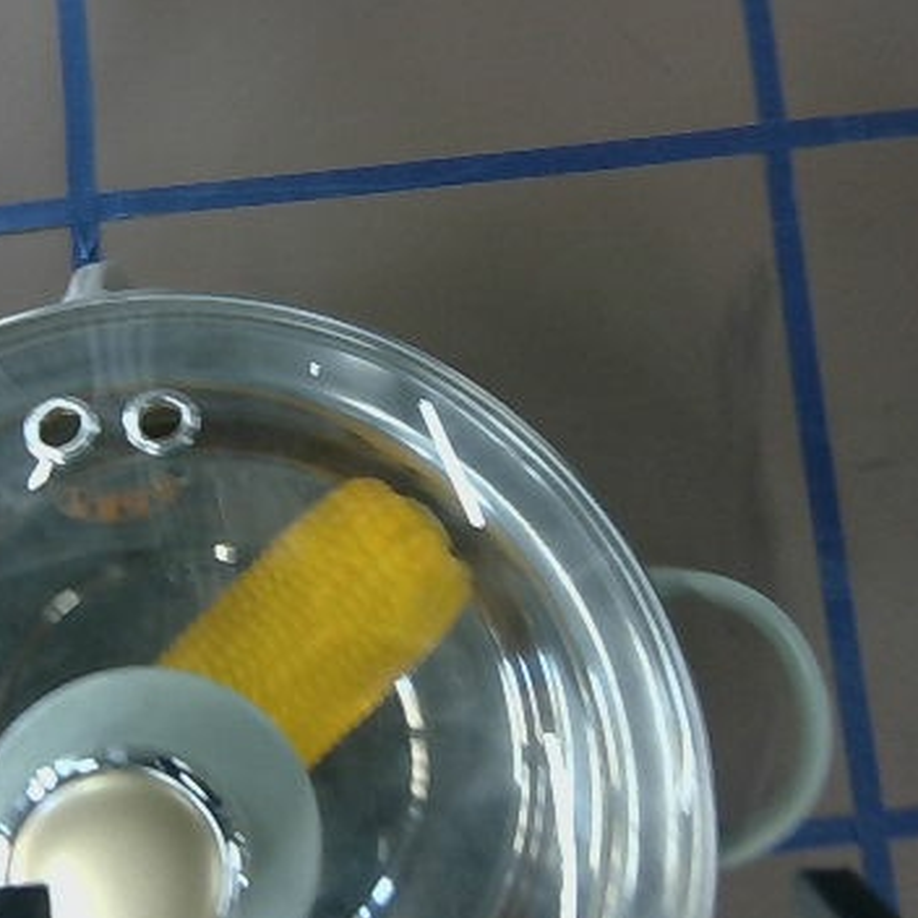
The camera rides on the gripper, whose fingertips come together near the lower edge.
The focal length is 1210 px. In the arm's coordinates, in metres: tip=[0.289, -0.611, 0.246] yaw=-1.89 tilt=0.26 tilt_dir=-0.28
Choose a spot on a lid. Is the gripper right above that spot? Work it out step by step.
Lid: pixel (415, 794)
Spot straight below the gripper: (374, 768)
Error right in the image ~ 0.012 m
Error up in the image ~ -0.008 m
Image right, in the arm's axes = (cos(yaw), sin(yaw)) = (cos(-1.89), sin(-1.89)) = (-0.314, -0.949)
Image up, in the arm's axes = (-sin(yaw), cos(yaw)) = (0.949, -0.314)
Move = error right * image right + error up * image up = 0.012 * (-0.314, -0.949) + (-0.008) * (0.949, -0.314) = (-0.011, -0.009) m
Target = tip + move = (0.289, -0.611) + (-0.011, -0.009) = (0.278, -0.620) m
Length of the move = sqrt((-0.011)**2 + (-0.009)**2) = 0.014 m
Lined up (within 0.02 m)? 0.014 < 0.02, so yes
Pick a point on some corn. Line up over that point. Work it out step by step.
Corn: pixel (358, 588)
Spot straight below the gripper: (374, 768)
Error right in the image ~ -0.005 m
Error up in the image ~ 0.050 m
Image right, in the arm's axes = (cos(yaw), sin(yaw)) = (cos(-1.89), sin(-1.89)) = (-0.314, -0.949)
Image up, in the arm's axes = (-sin(yaw), cos(yaw)) = (0.949, -0.314)
Move = error right * image right + error up * image up = -0.005 * (-0.314, -0.949) + 0.050 * (0.949, -0.314) = (0.049, -0.011) m
Target = tip + move = (0.289, -0.611) + (0.049, -0.011) = (0.338, -0.622) m
Length of the move = sqrt(0.049**2 + (-0.011)**2) = 0.050 m
Already lined up (within 0.02 m)? 0.050 >= 0.02, so no
